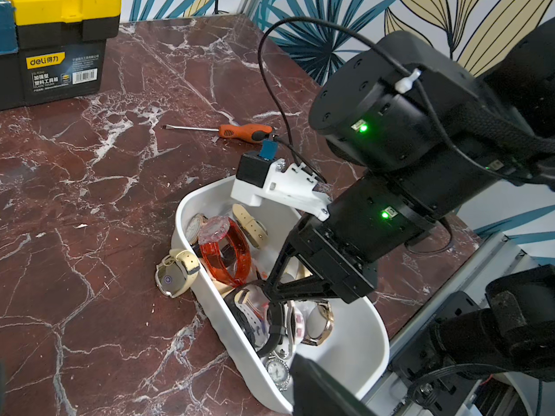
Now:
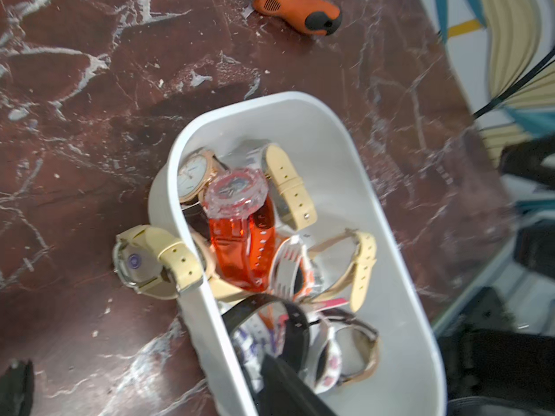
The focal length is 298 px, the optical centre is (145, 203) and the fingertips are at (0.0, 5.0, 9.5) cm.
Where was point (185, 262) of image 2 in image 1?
[192, 259]
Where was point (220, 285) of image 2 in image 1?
[217, 283]
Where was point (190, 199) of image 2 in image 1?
[193, 241]
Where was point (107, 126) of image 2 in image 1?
[141, 211]
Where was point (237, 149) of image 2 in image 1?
[221, 212]
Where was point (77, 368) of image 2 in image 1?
[139, 343]
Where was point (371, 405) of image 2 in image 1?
[337, 351]
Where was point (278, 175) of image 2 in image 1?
[240, 218]
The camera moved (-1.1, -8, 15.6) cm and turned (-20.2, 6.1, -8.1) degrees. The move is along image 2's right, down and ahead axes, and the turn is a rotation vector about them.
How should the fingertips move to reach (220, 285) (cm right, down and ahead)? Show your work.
Same point in image 1: (217, 283)
Lens distortion: small
Without the rotation = (217, 283) rotated by (20.2, -6.1, 8.1) degrees = (178, 182)
Parallax in y = 182 - 285 = -103 px
Pixels from centre = 182 - 203 = -21 px
Depth = (focal length · move down - pixels from centre · move ahead) / parallax = (298 · (-8) - (-21) · 15.6) / (-103) = (-2384 - (-327.6)) / (-103) = -2056.4 / (-103) = 20.0 cm
Right of the camera ≈ 5.0 cm
Down from the camera ≈ 5.1 cm
From the fingertips = (right, down, depth) - fingertips = (5.0, 5.1, 20.0) - (0.0, 5.0, 9.5) = (5.0, 0.1, 10.5) cm
Between the fingers? no
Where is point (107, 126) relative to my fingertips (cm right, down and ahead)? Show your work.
Same point in image 1: (141, 211)
Lens distortion: small, but non-square pixels can throw off triangulation
Depth by eye ≈ 22.7 cm
Right of the camera ≈ -2.9 cm
Down from the camera ≈ -5.5 cm
From the fingertips = (right, down, depth) - fingertips = (-2.9, -5.5, 22.7) - (0.0, 5.0, 9.5) = (-2.9, -10.5, 13.2) cm
Between the fingers? no
